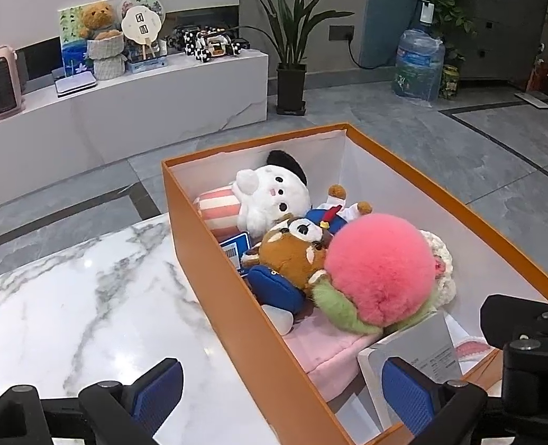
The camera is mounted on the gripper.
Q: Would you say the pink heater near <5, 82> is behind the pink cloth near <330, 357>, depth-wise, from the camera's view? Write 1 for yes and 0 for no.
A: 1
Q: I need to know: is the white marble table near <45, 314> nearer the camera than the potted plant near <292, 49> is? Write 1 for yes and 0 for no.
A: 1
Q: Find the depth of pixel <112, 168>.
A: 136.4 cm
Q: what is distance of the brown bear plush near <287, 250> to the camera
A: 29.1 cm
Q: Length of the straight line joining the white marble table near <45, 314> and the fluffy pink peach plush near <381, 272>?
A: 32.5 cm
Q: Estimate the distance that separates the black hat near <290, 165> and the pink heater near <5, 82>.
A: 115.0 cm
